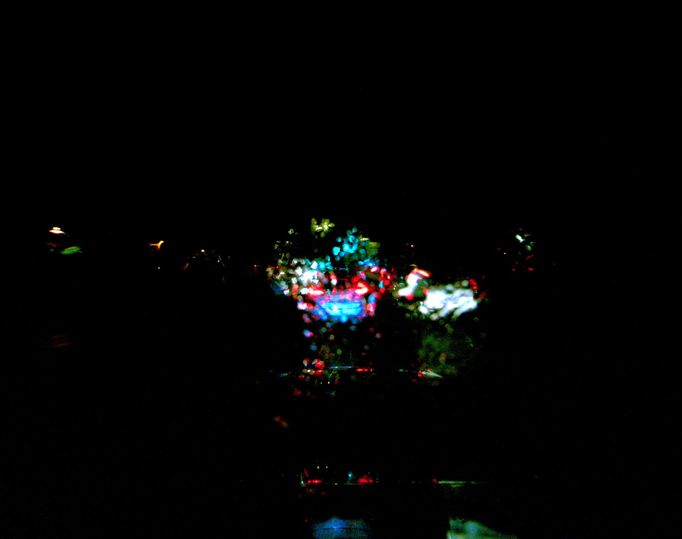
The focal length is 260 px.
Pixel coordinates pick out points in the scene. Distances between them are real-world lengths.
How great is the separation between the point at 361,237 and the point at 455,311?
37122mm

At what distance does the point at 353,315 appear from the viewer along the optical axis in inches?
243

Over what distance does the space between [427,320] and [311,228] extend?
12.0 metres

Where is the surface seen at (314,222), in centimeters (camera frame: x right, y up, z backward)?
(-214, 305, -1722)

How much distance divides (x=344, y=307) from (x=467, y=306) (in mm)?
3426

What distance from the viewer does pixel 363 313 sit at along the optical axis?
20.4 ft

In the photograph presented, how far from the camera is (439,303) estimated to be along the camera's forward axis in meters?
6.91

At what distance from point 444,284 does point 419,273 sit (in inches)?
28.8

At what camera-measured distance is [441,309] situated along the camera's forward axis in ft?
22.6

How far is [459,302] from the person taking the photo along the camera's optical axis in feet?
22.6

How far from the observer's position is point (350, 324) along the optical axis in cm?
612

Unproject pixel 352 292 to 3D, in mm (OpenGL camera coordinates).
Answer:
(160, -594, -6280)

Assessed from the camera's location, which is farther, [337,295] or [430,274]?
[430,274]

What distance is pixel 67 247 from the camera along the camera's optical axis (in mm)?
10011

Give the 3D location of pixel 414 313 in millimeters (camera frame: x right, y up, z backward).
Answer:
(1946, -1294, -7289)

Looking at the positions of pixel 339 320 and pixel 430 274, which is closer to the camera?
pixel 339 320

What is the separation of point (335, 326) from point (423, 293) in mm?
2593

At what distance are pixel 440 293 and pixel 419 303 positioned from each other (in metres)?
0.63

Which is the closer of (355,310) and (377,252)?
(355,310)

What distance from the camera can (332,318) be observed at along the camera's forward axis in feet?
20.3

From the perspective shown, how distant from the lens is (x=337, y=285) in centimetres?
627
